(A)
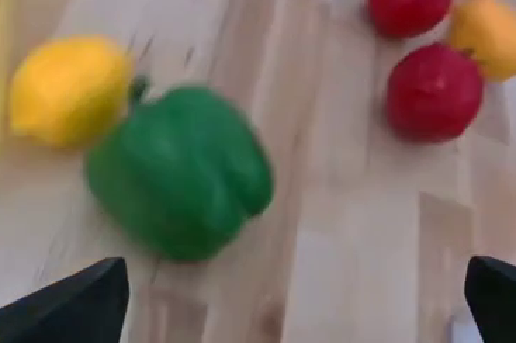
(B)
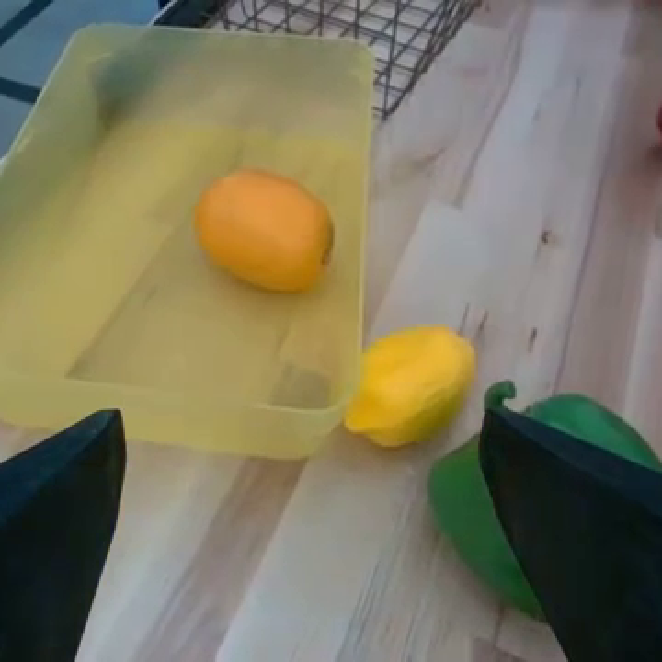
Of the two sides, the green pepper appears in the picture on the right.
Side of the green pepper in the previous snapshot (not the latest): left.
